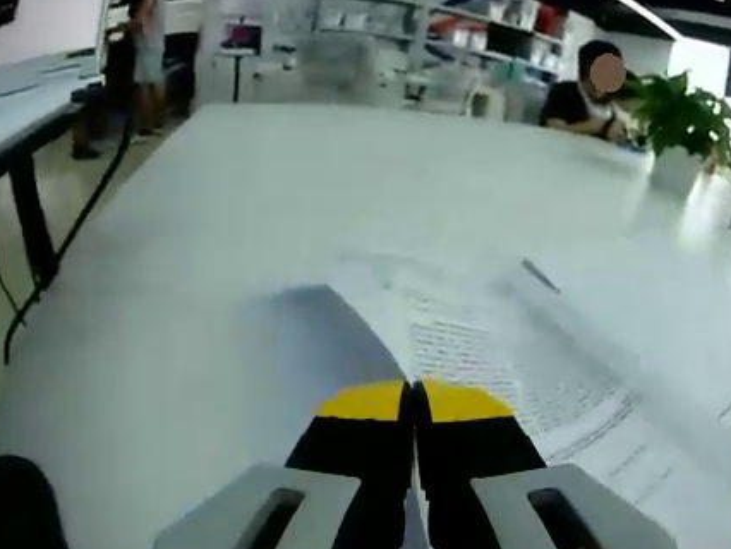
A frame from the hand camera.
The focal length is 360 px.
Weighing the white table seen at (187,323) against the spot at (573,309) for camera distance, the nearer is the white table seen at (187,323).
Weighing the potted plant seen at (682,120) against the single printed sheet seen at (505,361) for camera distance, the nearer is the single printed sheet.
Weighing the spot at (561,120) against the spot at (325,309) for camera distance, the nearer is the spot at (325,309).
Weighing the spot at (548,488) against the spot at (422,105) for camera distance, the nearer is the spot at (548,488).
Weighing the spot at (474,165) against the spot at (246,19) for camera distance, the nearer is the spot at (474,165).
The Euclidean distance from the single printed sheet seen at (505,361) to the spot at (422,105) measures 3.002 m.
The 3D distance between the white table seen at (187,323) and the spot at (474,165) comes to 0.541 m.
